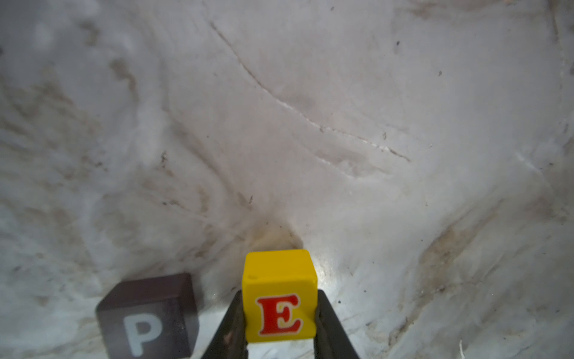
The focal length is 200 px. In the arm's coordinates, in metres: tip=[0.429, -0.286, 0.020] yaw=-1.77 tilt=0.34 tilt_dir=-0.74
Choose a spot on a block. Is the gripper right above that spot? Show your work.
Block: pixel (279, 275)
Spot straight below the gripper: (283, 300)
Offset right in the picture ~ -0.004 m
Offset up in the picture ~ 0.022 m
Picture right, in the arm's axes = (cos(yaw), sin(yaw)) = (cos(-1.77), sin(-1.77)) = (-0.198, -0.980)
Picture up, in the arm's axes = (-sin(yaw), cos(yaw)) = (0.980, -0.198)
Move = offset right * picture right + offset up * picture up = -0.004 * (-0.198, -0.980) + 0.022 * (0.980, -0.198) = (0.022, 0.000) m
Target = tip + move = (0.429, -0.286) + (0.022, 0.000) = (0.451, -0.286) m
Length of the move = sqrt(0.022**2 + 0.000**2) = 0.022 m
Lined up (within 0.02 m)? 0.022 >= 0.02, so no
